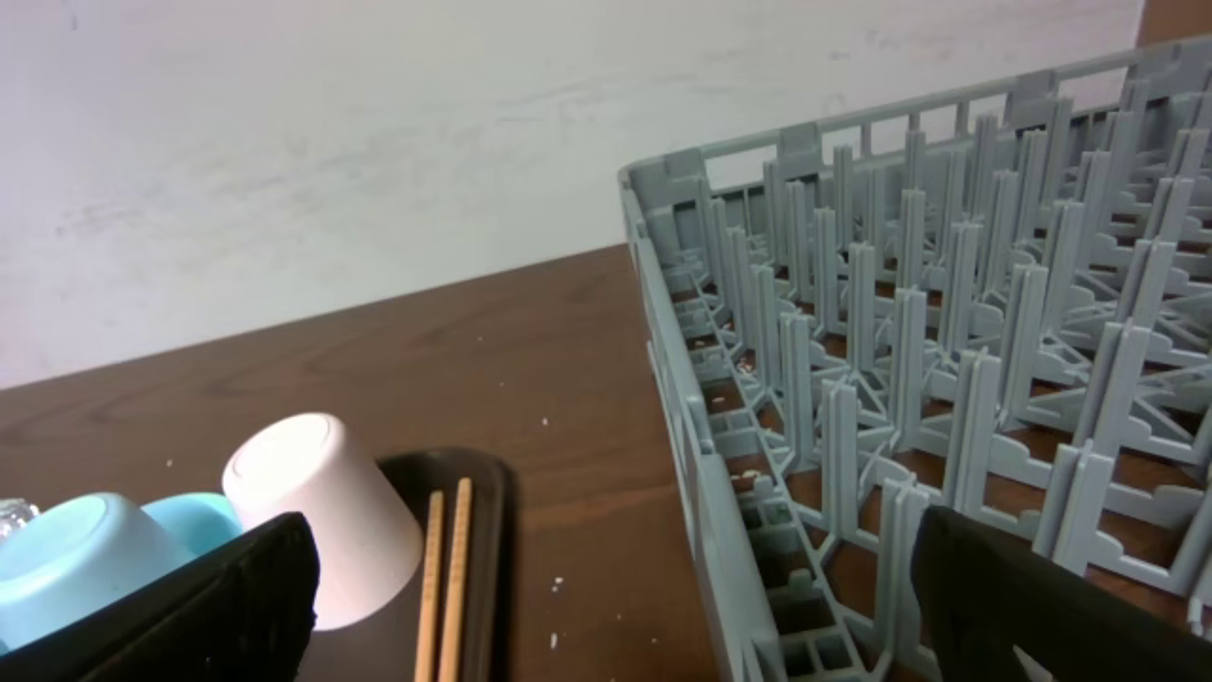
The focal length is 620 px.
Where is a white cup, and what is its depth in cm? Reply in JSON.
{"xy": [300, 470], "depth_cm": 26.7}
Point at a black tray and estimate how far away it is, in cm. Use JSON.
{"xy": [360, 652], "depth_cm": 27.7}
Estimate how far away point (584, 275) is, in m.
0.574
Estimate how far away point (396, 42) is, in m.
0.511
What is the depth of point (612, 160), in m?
0.579
